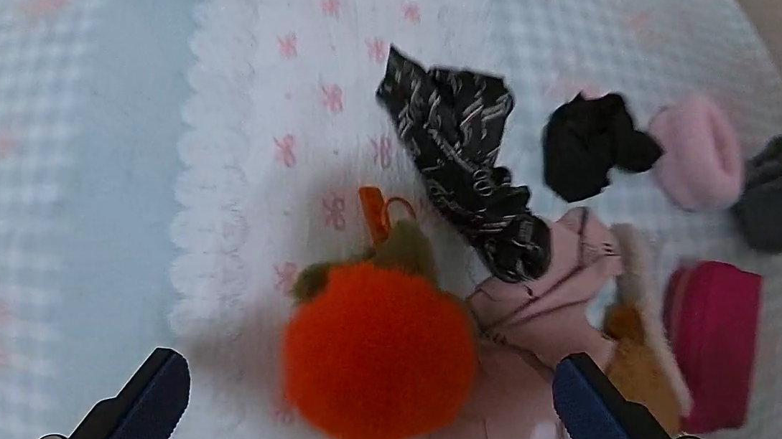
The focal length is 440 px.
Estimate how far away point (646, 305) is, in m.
0.198
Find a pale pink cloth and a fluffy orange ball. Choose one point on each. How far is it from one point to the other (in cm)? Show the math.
Pale pink cloth: at (538, 315), depth ≈ 19.7 cm
Fluffy orange ball: at (378, 359), depth ≈ 15.3 cm
Difference across the image ≈ 7.7 cm
Depth difference = 19.7 - 15.3 = 4.4 cm
Total distance = sqrt(difference across the image^2 + depth difference^2) = sqrt(7.7^2 + 4.4^2) = 8.9 cm
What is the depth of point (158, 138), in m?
0.204
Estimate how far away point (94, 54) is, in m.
0.205
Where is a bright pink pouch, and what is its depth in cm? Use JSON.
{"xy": [714, 344], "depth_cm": 19.0}
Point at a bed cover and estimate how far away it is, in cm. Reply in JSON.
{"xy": [14, 79], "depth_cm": 19.2}
